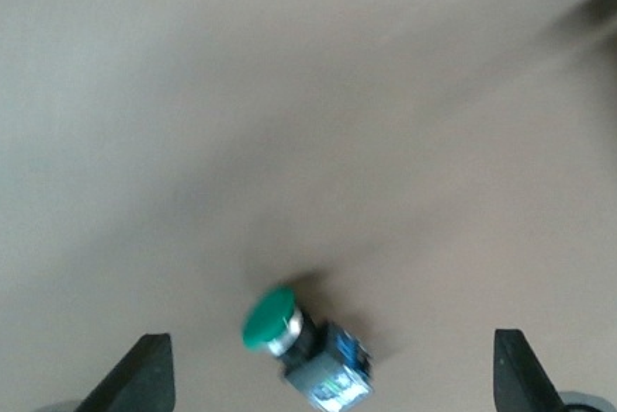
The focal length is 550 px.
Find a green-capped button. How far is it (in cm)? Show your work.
Location: (308, 348)
Edge pixels: (257, 303), (363, 397)
Size in pixels = √((363 - 257)² + (397 - 303)²) = 142 px
Physical size ≈ 8.2 cm
Depth = focal length × physical size / size in pixels = 550 × 8.2 / 142 = 31.8 cm
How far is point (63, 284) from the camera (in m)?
0.318
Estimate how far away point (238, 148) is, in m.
0.288
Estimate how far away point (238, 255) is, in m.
0.313
